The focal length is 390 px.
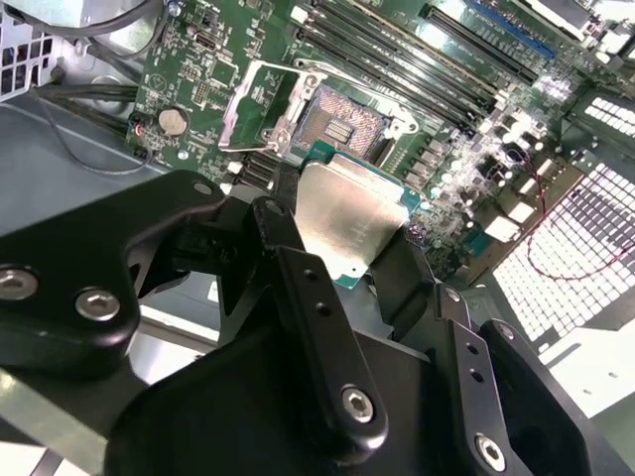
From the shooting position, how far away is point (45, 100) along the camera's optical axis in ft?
0.987

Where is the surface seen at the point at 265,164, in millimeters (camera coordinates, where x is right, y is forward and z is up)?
(-40, 308, 56)

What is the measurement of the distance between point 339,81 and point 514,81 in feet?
0.401

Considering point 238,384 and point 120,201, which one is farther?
point 120,201

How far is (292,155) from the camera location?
0.306m

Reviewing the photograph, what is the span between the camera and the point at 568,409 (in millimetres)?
89

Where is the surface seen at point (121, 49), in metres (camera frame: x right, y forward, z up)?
(-0.140, 0.279, 0.134)

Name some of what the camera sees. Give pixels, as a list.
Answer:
- cpu cover (236, 115)

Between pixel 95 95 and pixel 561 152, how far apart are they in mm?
355

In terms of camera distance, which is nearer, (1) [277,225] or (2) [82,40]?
(1) [277,225]

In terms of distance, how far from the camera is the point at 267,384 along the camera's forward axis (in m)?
0.068

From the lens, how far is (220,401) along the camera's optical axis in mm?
62

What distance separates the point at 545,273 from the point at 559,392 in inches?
8.23

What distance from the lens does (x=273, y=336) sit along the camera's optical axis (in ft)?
0.256

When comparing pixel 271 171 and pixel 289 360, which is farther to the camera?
pixel 271 171

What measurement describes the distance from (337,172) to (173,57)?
19.3 centimetres

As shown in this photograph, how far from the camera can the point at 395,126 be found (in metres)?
0.290

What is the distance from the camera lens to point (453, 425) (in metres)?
0.070
